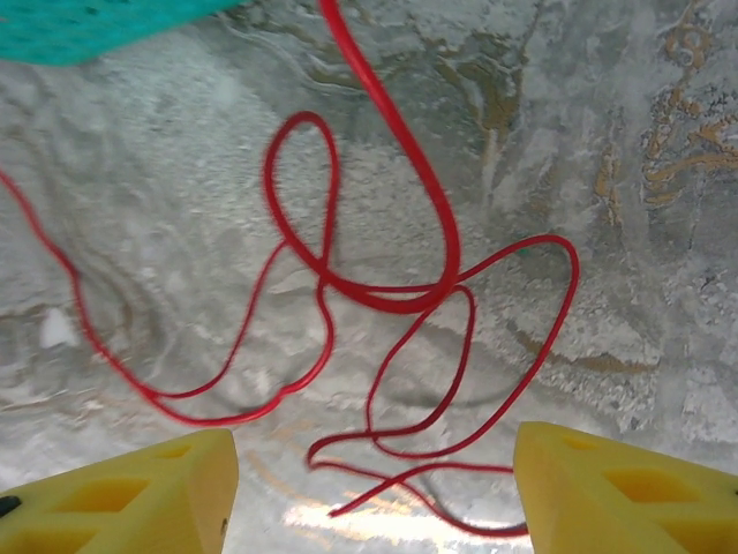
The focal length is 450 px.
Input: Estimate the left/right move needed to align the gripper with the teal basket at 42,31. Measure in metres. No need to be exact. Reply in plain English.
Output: Lining my fingers up with the teal basket at 42,31 takes a sideways move of 0.11 meters to the left.
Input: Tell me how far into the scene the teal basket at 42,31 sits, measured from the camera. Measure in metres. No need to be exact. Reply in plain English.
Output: From the look of it, the teal basket at 42,31 is 0.15 meters from the camera.
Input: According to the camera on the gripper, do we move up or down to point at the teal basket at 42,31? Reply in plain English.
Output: Aiming the end effector at the teal basket at 42,31 requires, in the camera image, a move up.
